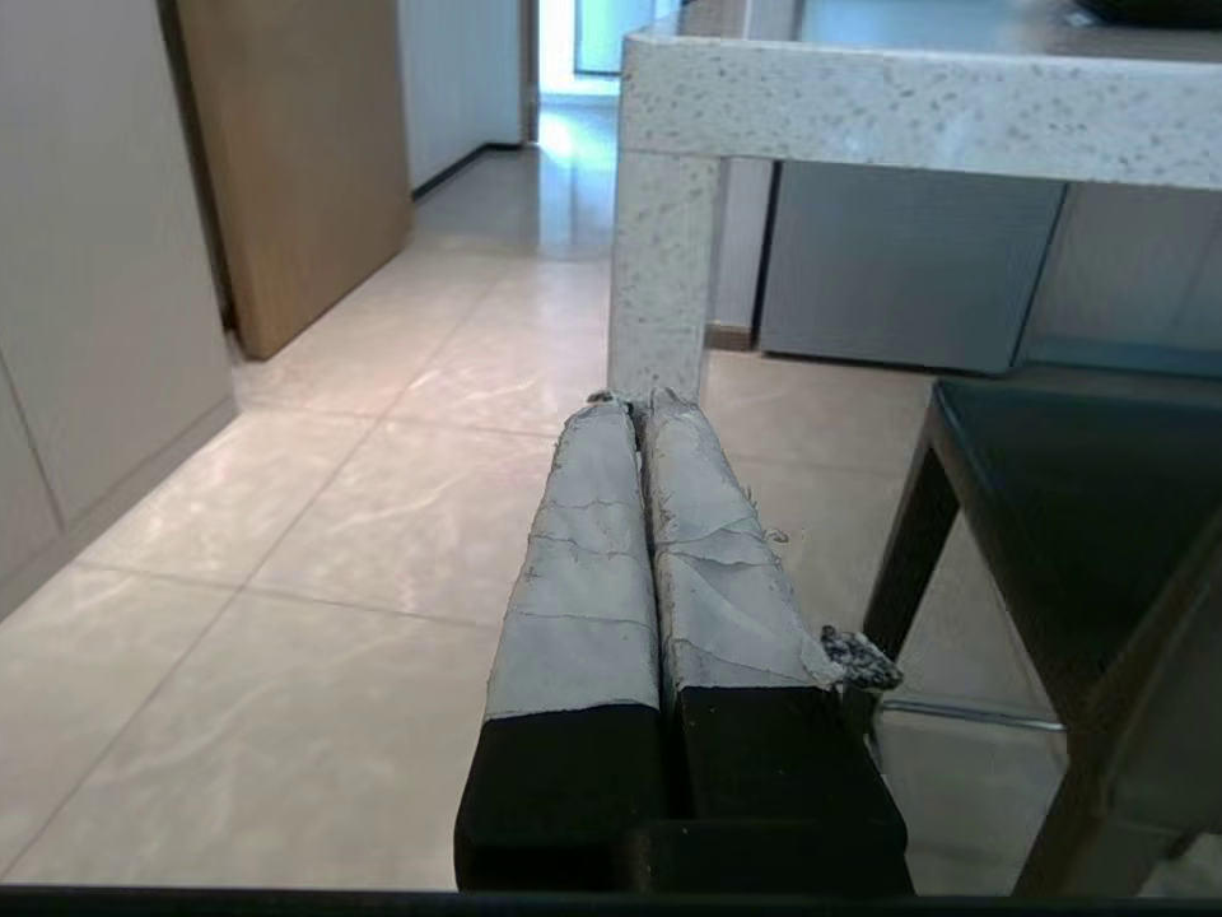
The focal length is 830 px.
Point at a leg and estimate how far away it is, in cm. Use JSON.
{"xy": [667, 199], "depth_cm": 31.7}
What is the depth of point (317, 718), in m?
1.121
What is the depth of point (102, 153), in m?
1.395
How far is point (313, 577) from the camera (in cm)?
138.5
